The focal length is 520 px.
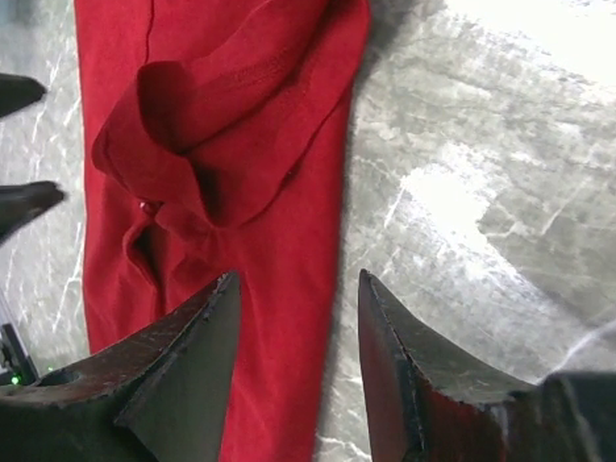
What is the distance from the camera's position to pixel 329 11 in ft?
0.62

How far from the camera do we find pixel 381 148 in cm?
19.1

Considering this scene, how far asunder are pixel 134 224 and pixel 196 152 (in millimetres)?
93

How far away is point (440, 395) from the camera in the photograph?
0.207ft

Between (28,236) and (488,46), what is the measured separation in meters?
0.57

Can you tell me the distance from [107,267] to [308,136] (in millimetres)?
227

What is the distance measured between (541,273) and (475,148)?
4.3cm

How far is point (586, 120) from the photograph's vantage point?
0.449ft

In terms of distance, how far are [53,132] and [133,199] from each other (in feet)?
0.64

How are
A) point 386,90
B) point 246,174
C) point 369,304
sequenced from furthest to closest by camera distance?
1. point 246,174
2. point 386,90
3. point 369,304

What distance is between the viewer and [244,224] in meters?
0.24

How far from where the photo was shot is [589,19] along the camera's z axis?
0.13m

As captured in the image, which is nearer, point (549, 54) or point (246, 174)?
point (549, 54)

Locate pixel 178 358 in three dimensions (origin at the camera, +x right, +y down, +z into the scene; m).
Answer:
(-0.022, 0.021, 0.087)

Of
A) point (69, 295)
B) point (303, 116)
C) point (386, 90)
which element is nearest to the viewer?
point (386, 90)

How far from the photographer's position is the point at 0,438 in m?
0.04

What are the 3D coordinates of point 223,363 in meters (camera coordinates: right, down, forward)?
(-0.020, 0.031, 0.124)

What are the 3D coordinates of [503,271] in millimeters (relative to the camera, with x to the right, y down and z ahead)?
(61, 13, 162)

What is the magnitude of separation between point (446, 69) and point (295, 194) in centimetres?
8.2

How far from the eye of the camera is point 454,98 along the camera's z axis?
0.17 metres

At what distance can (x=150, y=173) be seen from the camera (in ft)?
0.82

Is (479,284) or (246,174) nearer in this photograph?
(479,284)
